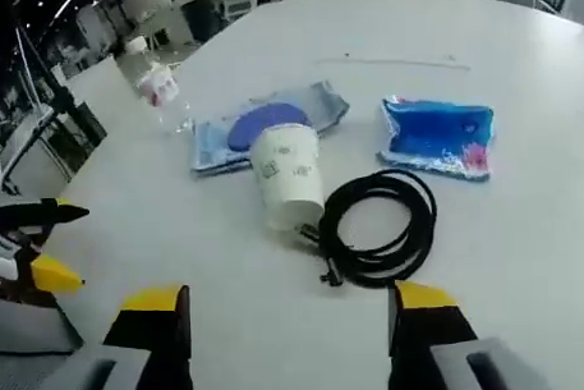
The width across the paper cup at column 284, row 152 works out to 5.4 cm.
Judging from the image, the paper cup at column 284, row 152 is about 9.8 cm long.
From where the picture was taken, the paper cup at column 284, row 152 is about 23.8 cm away.
